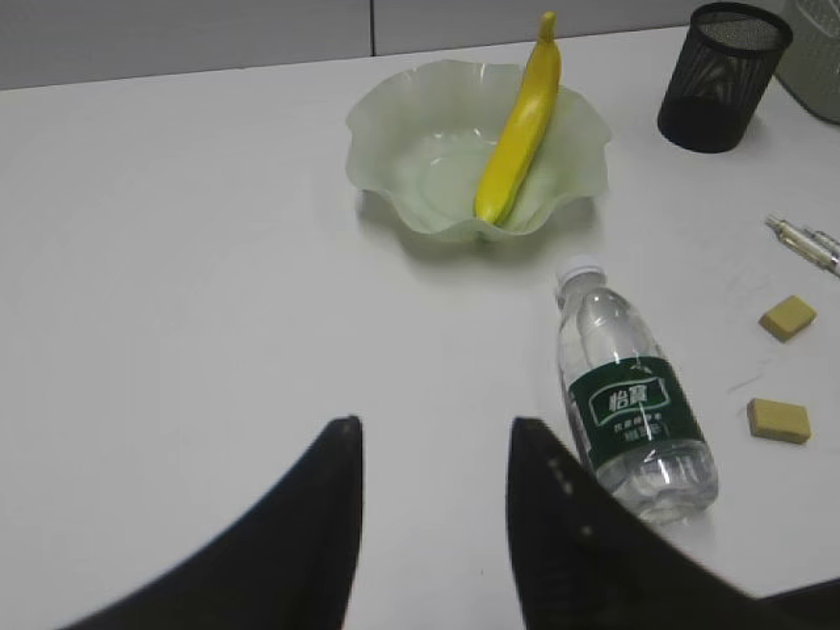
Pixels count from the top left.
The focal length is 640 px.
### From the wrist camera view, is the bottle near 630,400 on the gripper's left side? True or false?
False.

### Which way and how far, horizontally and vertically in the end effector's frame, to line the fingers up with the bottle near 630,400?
It's 4.5 in to the right and 4.4 in down in the gripper's frame.

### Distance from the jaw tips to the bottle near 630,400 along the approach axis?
8.6 in in the pointing direction.

